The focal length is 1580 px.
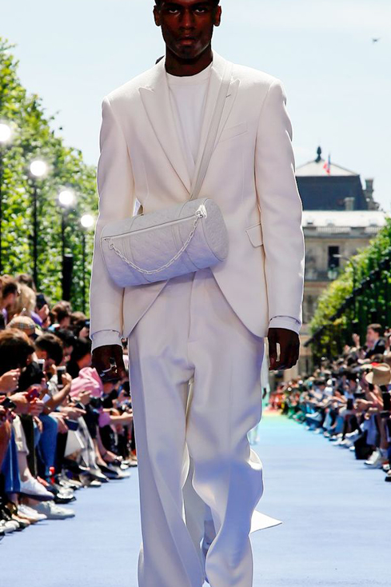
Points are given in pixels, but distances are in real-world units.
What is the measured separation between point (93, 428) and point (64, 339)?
264 cm

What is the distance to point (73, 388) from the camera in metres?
19.3

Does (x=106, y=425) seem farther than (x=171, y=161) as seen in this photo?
Yes

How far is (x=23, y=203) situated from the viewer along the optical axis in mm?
57371

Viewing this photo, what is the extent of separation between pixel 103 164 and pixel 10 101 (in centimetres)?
5155

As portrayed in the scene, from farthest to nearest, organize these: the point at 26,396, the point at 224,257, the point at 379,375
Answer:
the point at 379,375 > the point at 26,396 > the point at 224,257

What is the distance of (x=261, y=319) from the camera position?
626 cm

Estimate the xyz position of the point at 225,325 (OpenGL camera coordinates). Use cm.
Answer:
(12, -13, -623)

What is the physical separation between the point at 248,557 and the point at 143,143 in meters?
1.71

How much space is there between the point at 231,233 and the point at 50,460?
10.3m

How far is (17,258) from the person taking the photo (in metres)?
55.6

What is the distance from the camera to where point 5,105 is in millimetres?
56078

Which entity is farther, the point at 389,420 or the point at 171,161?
the point at 389,420

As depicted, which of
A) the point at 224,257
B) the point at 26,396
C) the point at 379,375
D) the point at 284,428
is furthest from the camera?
the point at 284,428

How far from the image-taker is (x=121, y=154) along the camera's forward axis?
6434 mm

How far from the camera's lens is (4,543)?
11964 millimetres

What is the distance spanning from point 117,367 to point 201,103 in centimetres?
113

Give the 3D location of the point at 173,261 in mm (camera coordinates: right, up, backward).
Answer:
(-86, 121, -6061)

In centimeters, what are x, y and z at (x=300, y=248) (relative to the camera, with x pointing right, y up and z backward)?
(42, 18, -630)

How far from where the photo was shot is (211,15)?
20.5 feet

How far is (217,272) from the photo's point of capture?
6217mm

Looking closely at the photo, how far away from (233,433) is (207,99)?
1.34 metres

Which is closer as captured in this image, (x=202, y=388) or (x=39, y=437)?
(x=202, y=388)
